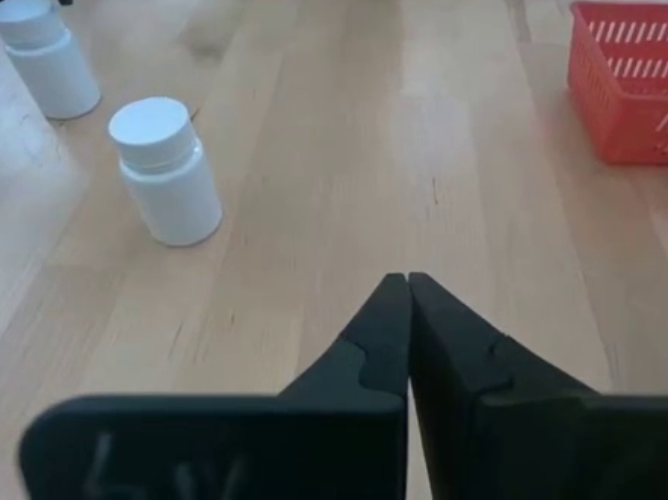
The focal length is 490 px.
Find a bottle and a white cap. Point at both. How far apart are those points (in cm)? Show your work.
Bottle: at (165, 168), depth ~ 22.9 cm
White cap: at (151, 130), depth ~ 22.3 cm
Difference across the image ~ 1.7 cm
Depth difference = 22.9 - 22.3 = 0.6 cm
Distance = sqrt(difference across the image**2 + depth difference**2) = sqrt(1.7**2 + 0.6**2) = 1.8 cm
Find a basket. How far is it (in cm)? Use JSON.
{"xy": [638, 40], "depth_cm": 34.7}
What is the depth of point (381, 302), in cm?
8.9
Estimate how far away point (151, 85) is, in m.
0.368
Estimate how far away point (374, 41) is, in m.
0.411
